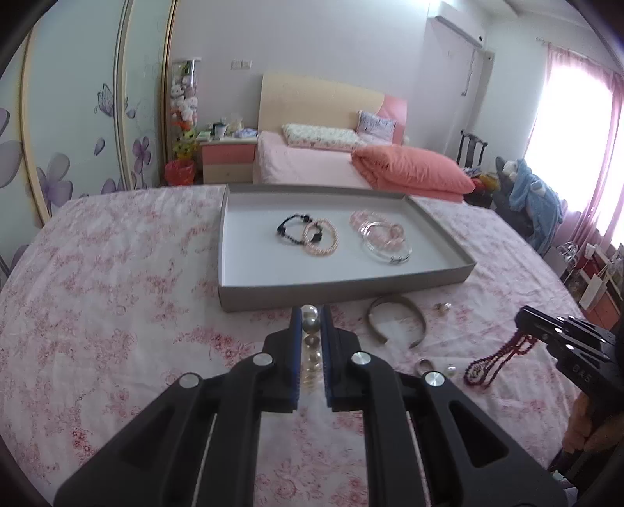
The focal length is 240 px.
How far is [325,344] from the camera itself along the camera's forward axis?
0.088 meters

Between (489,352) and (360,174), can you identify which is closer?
(489,352)

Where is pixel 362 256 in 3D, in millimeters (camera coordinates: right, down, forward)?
(65, 2, 301)

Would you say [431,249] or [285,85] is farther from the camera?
[285,85]

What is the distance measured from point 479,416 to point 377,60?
8.477ft

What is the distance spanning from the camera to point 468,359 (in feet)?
0.640

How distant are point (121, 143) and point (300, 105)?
147.9cm

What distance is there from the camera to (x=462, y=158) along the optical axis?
2180mm

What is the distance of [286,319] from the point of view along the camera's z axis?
0.697 ft

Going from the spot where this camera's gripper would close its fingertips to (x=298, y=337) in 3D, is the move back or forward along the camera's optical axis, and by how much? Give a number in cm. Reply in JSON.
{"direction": "back", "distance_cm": 4.1}

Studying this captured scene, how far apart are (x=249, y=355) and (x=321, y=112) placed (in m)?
2.192

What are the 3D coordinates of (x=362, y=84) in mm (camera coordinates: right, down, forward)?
(495, -1625, 1839)

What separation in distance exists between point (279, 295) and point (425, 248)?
250mm

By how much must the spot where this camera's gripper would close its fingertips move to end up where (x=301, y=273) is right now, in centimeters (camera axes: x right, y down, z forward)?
(-1.0, -1.4, 13.0)

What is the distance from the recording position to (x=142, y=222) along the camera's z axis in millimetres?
286

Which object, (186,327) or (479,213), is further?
(479,213)

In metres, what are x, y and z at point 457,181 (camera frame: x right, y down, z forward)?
(0.892, -0.447, 1.215)

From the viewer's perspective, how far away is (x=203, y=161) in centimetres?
167.1

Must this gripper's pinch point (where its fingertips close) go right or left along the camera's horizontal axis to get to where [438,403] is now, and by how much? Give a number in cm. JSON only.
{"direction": "right", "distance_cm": 3.6}

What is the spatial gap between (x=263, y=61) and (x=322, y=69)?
0.534 metres

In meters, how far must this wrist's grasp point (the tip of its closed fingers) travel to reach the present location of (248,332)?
0.090

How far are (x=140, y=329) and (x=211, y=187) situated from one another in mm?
291

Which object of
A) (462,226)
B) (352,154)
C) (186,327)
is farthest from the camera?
(352,154)

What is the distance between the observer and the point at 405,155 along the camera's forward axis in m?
1.207

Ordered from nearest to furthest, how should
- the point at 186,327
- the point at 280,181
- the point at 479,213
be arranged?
the point at 186,327
the point at 479,213
the point at 280,181

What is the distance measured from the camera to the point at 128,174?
1092 millimetres

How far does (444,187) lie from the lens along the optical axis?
1216mm
